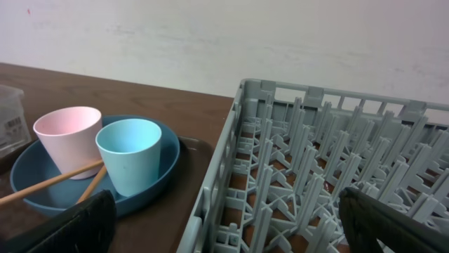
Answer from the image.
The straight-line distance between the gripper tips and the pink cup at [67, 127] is 31.0 cm.
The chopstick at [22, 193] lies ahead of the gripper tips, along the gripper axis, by 10.8 cm.
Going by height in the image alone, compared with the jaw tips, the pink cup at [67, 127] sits higher.
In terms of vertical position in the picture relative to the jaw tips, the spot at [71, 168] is further up.
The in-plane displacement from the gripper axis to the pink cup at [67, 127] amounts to 21.7 cm to the left and 6.2 cm down.
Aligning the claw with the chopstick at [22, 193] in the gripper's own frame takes 20.5 cm to the left and 8.8 cm down.
